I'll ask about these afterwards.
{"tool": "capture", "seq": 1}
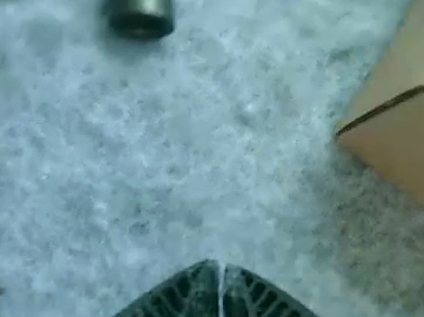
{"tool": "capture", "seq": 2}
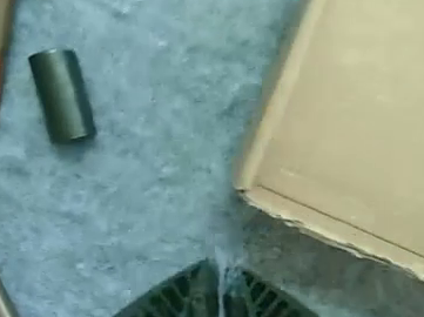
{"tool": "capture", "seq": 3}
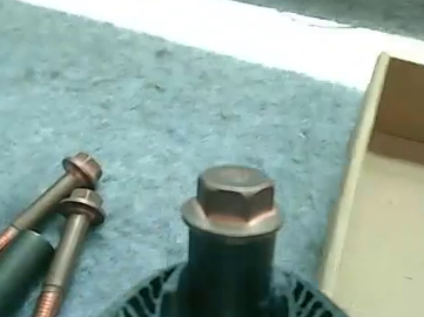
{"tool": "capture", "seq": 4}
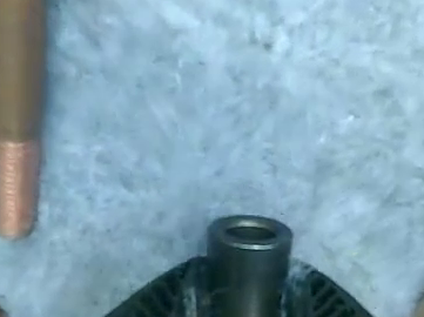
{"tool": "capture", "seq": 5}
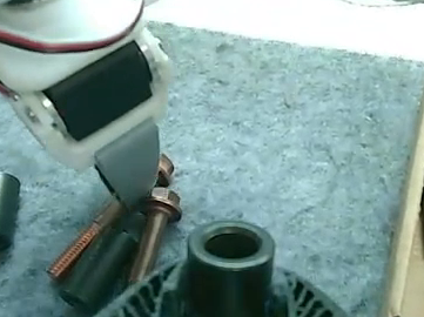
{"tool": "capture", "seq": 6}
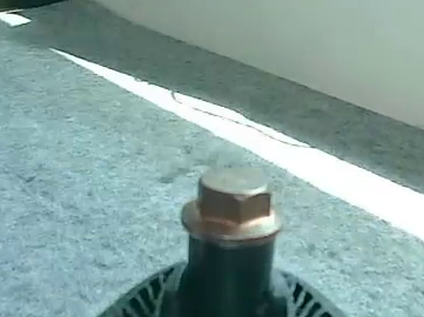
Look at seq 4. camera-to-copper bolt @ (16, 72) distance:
3.9 inches
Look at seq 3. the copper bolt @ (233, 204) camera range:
4.1 inches
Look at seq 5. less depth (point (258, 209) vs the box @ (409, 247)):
The box @ (409, 247)
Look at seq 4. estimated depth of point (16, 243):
5.1 inches
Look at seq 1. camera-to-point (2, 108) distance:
5.5 inches
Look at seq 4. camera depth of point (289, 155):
4.3 inches
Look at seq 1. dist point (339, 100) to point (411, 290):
2.4 inches
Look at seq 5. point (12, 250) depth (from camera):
9.8 inches
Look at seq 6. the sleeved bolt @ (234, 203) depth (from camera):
3.8 inches
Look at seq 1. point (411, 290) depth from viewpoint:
6.0 inches
